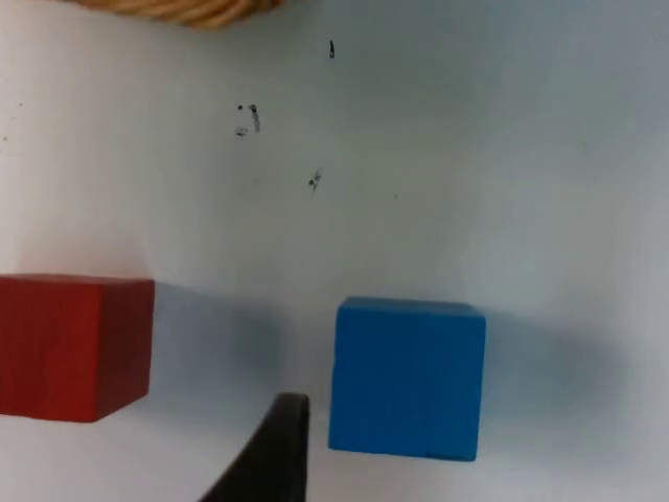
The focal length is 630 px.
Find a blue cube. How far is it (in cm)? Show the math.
Pixel: (408, 379)
Edges: (333, 373), (482, 383)
Span in pixels = √((482 − 333)² + (383 − 373)²) = 149 px
Actual span ≈ 5.0 cm
Depth = focal length × actual span ÷ span in pixels = 630 × 5.0 ÷ 149 = 21.1 cm
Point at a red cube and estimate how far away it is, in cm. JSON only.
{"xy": [68, 345], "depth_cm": 22.7}
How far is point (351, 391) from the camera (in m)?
0.22
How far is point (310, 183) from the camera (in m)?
0.27
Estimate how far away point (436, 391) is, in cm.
21.5
